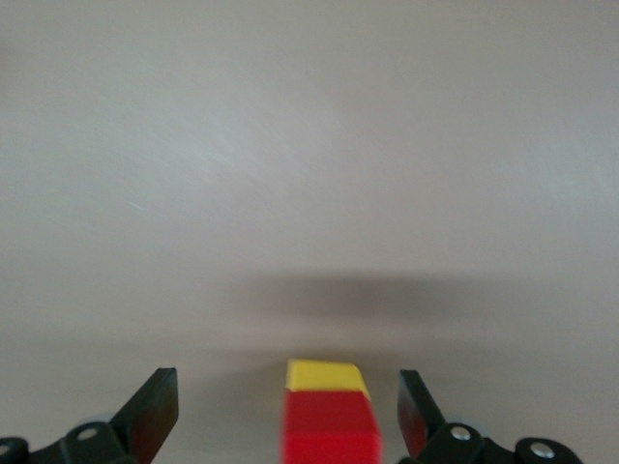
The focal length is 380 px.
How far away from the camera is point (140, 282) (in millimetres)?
267

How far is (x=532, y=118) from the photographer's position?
0.875 ft

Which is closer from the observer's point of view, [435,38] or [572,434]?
[435,38]

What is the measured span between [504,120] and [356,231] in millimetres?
132

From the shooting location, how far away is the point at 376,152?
26.6cm

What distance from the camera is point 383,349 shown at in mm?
277

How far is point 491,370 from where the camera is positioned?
281 mm

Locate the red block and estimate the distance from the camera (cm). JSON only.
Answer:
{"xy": [331, 430], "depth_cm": 18.5}

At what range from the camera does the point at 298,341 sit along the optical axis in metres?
0.275

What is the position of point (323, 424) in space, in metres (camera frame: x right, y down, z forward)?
(0.006, 0.096, 0.190)

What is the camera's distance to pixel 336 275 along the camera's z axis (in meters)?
0.272

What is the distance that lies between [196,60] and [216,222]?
11.3cm

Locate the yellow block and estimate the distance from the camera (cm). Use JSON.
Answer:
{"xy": [327, 376], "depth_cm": 25.1}

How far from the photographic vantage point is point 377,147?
0.870 ft

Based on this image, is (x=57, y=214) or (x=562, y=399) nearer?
(x=57, y=214)

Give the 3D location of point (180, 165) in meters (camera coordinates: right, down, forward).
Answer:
(-0.092, -0.049, 0.262)

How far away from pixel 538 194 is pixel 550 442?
0.219m

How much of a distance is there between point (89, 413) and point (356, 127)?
0.285m
